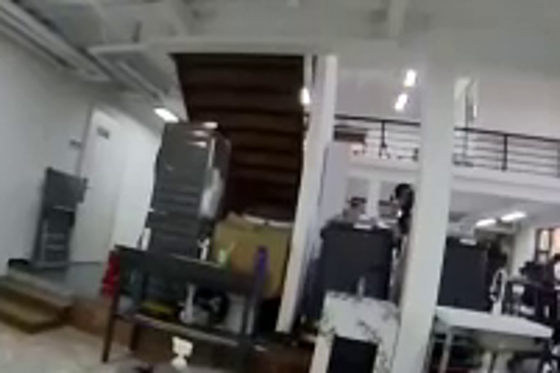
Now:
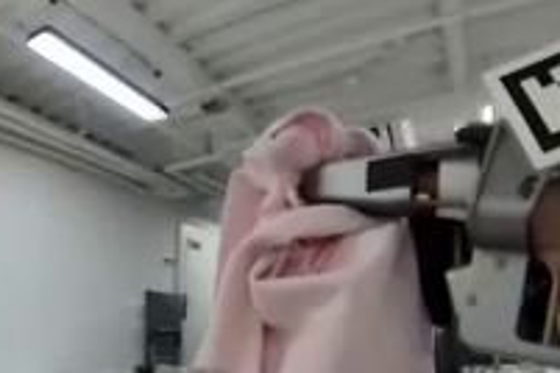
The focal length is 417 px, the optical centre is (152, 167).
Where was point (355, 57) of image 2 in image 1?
out of view
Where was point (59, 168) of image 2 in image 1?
out of view
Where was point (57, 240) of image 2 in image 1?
out of view
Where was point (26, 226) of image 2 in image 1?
out of view
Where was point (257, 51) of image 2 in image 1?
out of view
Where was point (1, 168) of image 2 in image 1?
out of view
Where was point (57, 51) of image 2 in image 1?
out of view
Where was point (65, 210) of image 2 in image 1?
out of view
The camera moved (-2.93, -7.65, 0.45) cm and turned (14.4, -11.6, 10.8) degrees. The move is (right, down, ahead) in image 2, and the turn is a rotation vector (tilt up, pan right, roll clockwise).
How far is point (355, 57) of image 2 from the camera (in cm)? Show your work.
In image 1: out of view, so can't triangulate
Depth ≈ 270.8 cm
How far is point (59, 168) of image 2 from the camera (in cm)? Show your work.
In image 1: out of view, so can't triangulate
Depth ≈ 383.0 cm
